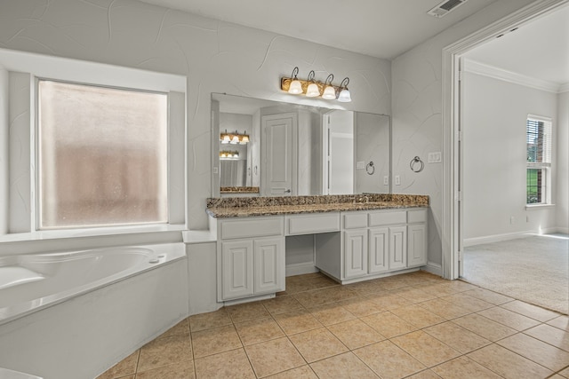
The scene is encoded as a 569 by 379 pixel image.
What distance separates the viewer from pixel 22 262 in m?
2.06

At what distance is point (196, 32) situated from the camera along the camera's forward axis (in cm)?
260

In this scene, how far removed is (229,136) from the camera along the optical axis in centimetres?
278

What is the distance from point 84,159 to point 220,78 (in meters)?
1.57

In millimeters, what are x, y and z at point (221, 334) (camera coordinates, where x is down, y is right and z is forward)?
(987, -427, 1886)

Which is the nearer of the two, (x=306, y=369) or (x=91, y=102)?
(x=306, y=369)

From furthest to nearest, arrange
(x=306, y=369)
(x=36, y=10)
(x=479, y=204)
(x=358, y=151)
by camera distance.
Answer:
(x=479, y=204) → (x=358, y=151) → (x=36, y=10) → (x=306, y=369)

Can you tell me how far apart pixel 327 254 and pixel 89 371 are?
83.2 inches

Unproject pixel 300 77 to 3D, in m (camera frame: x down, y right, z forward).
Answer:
(-1.23, 0.17, 3.03)

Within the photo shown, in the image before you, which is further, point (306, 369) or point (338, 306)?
point (338, 306)

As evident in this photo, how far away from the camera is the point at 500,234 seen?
4.55 metres

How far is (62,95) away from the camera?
265 cm

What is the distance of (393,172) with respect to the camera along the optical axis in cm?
351

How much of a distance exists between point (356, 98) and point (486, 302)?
7.99 feet

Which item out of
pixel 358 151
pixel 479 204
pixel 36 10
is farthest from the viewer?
pixel 479 204

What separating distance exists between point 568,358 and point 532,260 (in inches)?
95.0

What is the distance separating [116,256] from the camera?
2.25 m

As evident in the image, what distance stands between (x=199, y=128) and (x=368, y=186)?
6.95 ft

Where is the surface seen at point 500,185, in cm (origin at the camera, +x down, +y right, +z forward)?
(-6, 354, 453)

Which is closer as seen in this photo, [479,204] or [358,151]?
[358,151]

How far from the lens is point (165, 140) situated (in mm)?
3047

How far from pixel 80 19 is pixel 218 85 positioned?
3.82ft

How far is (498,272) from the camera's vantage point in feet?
9.99
